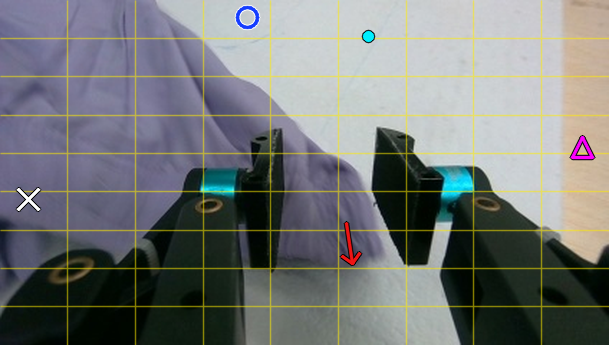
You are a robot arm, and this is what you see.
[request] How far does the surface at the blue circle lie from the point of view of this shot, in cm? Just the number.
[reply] 23.9
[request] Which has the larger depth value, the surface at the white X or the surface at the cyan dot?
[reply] surface at the cyan dot
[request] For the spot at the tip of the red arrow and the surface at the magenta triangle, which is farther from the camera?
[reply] surface at the magenta triangle
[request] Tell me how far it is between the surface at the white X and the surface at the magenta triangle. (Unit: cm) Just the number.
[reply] 27.5
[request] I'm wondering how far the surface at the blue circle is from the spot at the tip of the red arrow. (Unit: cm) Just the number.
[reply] 20.1
